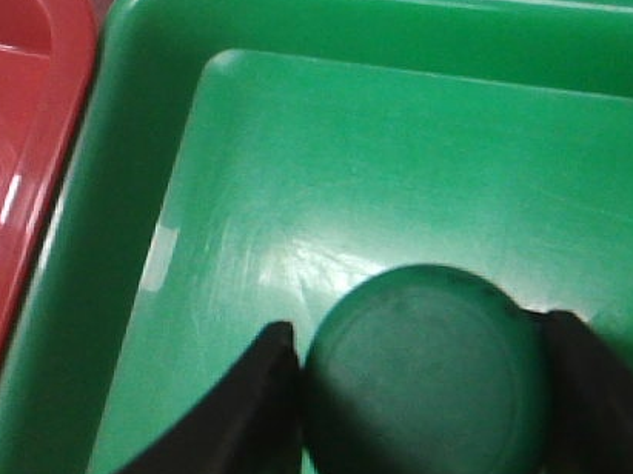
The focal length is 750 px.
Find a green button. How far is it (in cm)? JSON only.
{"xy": [427, 379], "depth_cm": 10.0}
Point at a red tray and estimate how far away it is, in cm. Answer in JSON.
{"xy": [10, 17], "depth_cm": 23.7}
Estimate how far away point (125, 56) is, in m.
0.221
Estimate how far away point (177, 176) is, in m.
0.225
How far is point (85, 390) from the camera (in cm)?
21.1
